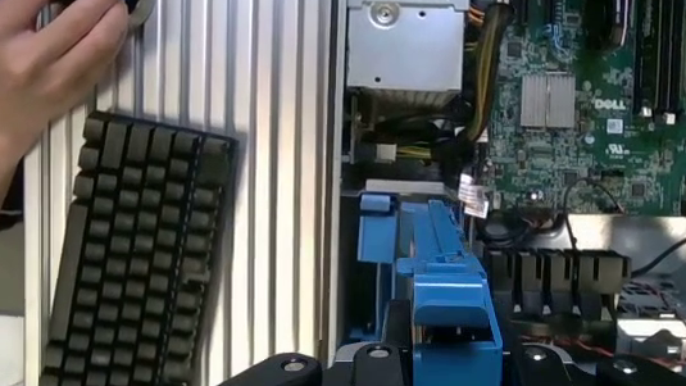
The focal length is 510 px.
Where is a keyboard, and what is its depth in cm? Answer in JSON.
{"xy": [126, 259], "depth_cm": 41.1}
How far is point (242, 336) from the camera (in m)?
0.451
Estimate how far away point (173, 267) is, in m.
0.412
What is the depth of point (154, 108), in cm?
44.2
